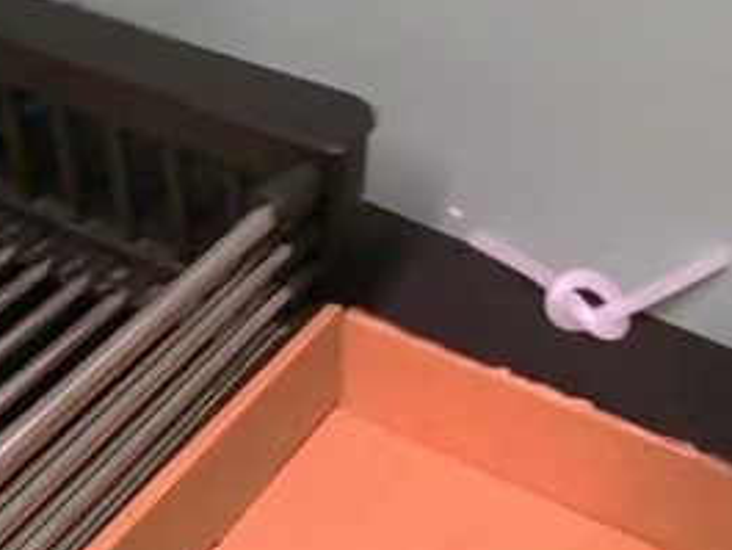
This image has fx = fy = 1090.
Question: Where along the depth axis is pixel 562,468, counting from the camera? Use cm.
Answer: 31.7 cm

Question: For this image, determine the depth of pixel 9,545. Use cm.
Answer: 24.6 cm

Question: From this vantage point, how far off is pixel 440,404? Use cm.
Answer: 33.1 cm

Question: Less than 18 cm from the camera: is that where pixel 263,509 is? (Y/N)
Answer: N

